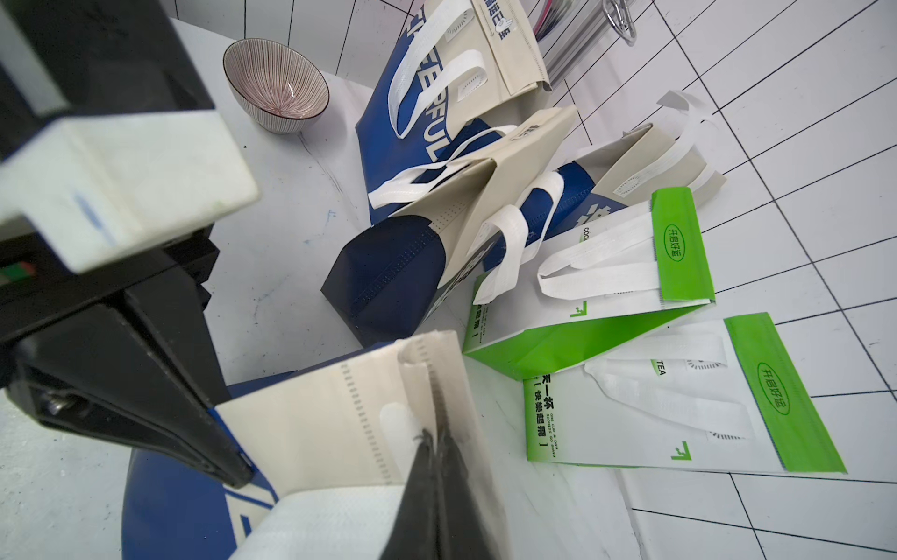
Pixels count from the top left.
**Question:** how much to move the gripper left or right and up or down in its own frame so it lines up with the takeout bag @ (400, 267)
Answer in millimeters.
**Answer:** 33 mm left, then 23 mm down

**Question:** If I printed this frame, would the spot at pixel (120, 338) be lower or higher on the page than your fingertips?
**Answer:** higher

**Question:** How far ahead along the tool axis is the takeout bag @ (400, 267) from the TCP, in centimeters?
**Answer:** 18.2 cm

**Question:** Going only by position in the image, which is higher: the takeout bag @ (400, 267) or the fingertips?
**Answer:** the takeout bag @ (400, 267)

